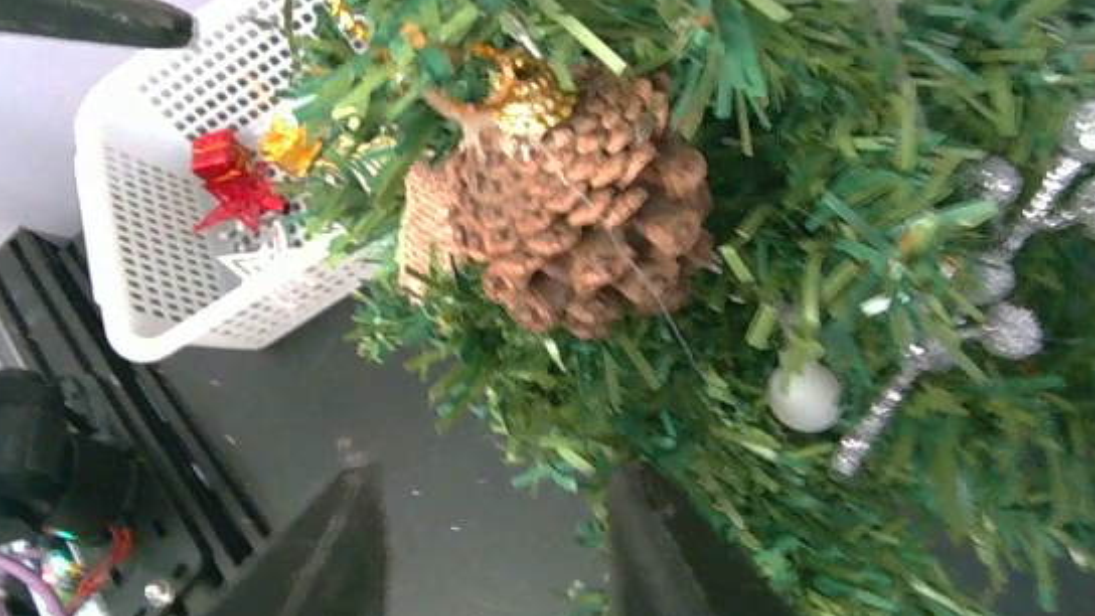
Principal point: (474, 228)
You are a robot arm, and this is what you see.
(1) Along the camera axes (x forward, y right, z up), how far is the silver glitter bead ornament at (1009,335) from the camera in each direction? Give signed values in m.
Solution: [0.129, 0.088, -0.018]
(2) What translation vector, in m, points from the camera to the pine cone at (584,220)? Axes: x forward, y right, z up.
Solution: [0.110, 0.015, 0.001]
